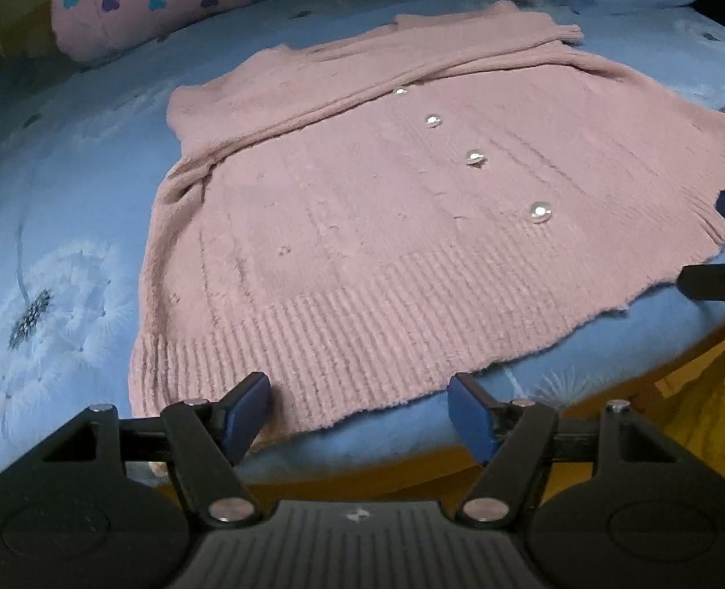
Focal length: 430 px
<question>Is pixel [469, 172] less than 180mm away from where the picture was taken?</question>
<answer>No.</answer>
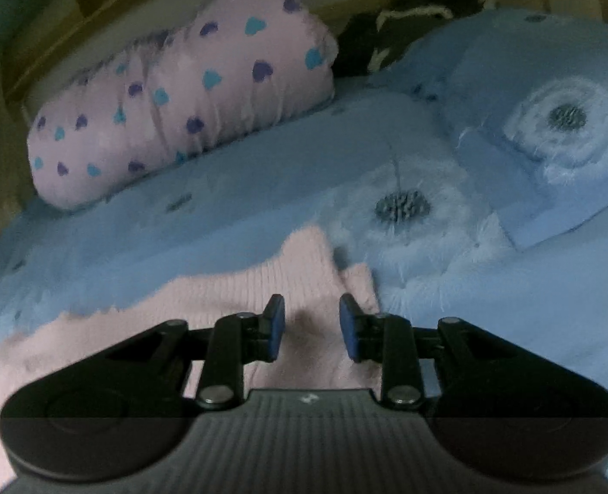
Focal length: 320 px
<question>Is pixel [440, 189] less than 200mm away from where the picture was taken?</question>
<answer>No.</answer>
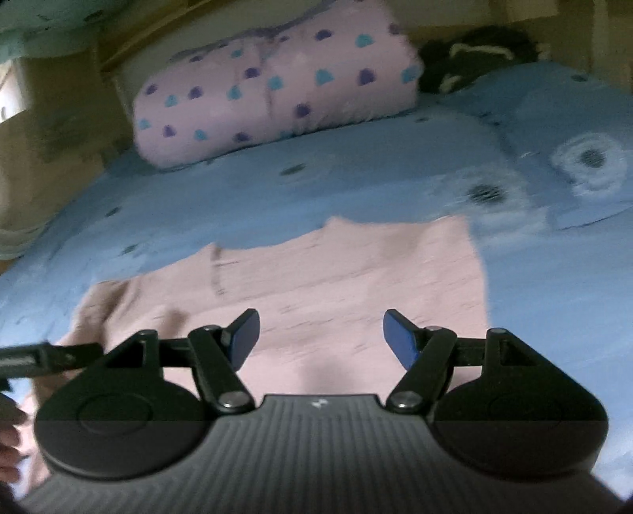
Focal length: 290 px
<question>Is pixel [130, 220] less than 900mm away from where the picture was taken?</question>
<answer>Yes.</answer>
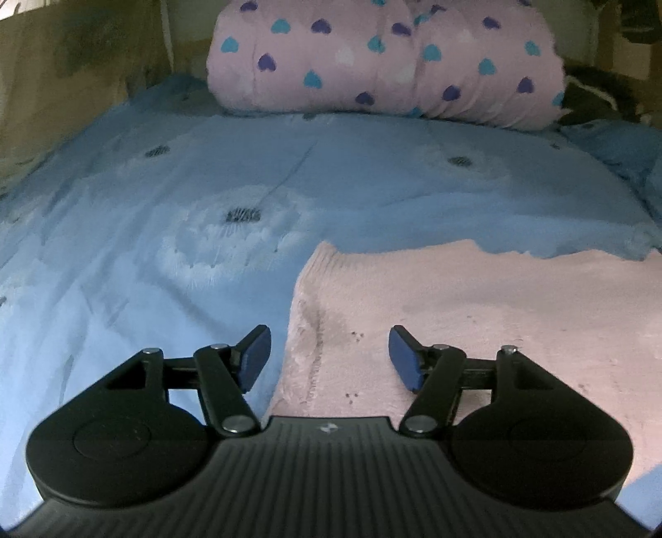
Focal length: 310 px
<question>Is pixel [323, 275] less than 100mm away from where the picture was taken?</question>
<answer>No.</answer>
